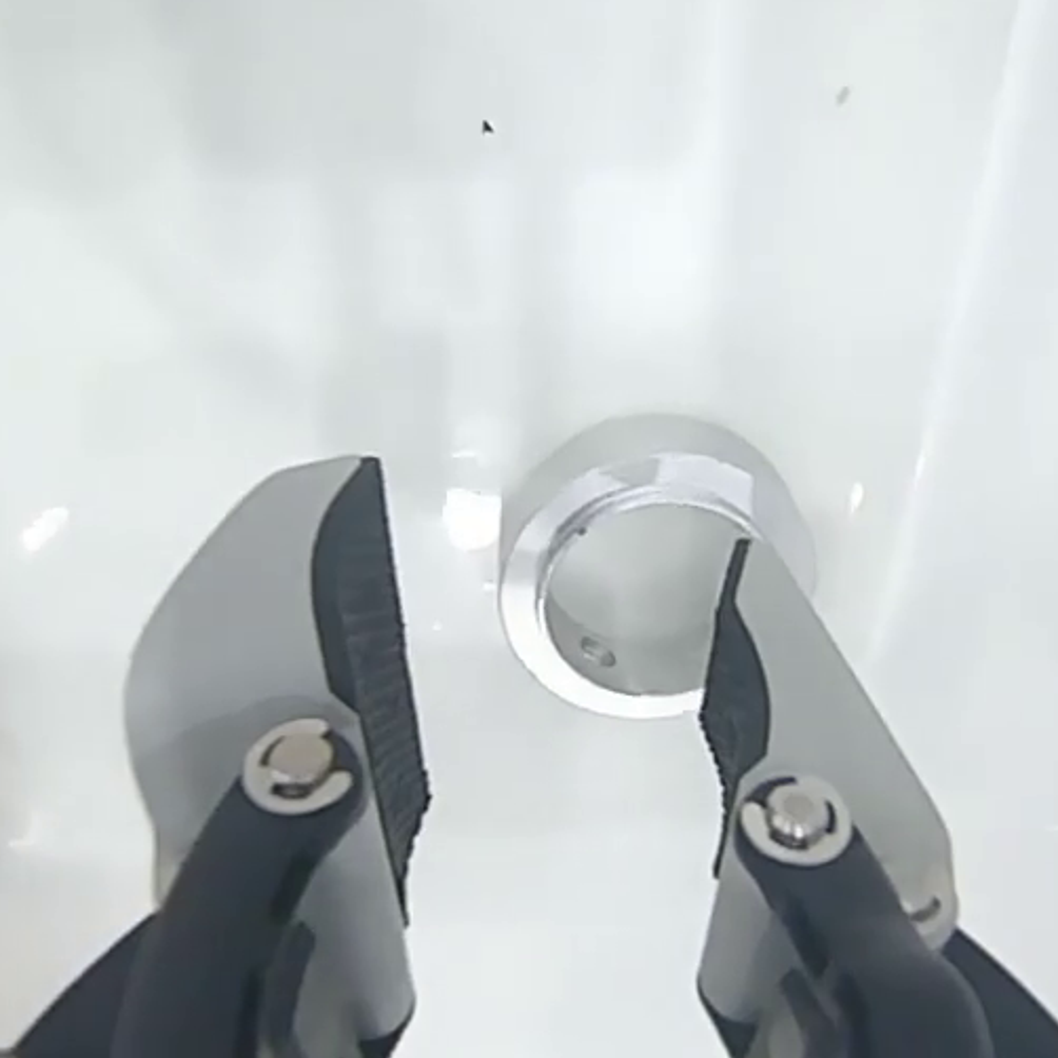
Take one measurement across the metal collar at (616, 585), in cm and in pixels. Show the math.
True span ≈ 5.0 cm
Endpoints: (531, 671), (756, 446)
Span in pixels = √((756 − 531)² + (671 − 446)²) = 318 px
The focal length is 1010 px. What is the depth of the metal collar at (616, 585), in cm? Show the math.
Depth = focal length × true span / span in pixels = 1010 × 5.0 / 318 = 15.9 cm
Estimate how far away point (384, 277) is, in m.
0.142
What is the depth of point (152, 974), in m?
0.075
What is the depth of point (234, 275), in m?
0.141
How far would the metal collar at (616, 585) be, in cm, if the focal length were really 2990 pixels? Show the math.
Depth = focal length × true span / span in pixels = 2990 × 5.0 / 318 = 47.0 cm
